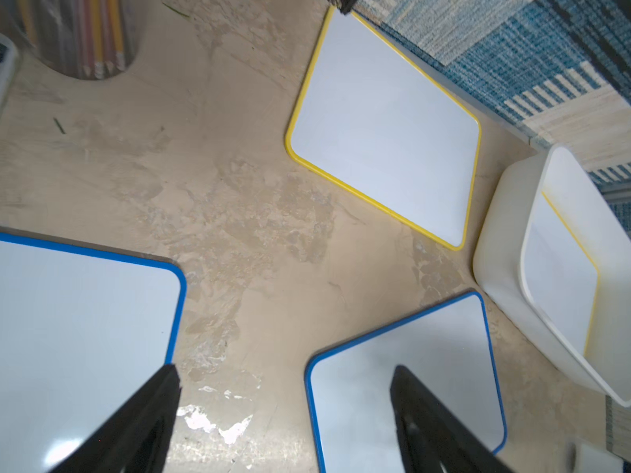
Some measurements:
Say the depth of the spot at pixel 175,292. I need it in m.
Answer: 0.22 meters.
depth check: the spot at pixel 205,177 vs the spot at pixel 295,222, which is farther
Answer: The spot at pixel 295,222.
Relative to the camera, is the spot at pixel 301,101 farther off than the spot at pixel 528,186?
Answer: No.
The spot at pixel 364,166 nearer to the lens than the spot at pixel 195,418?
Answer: No.
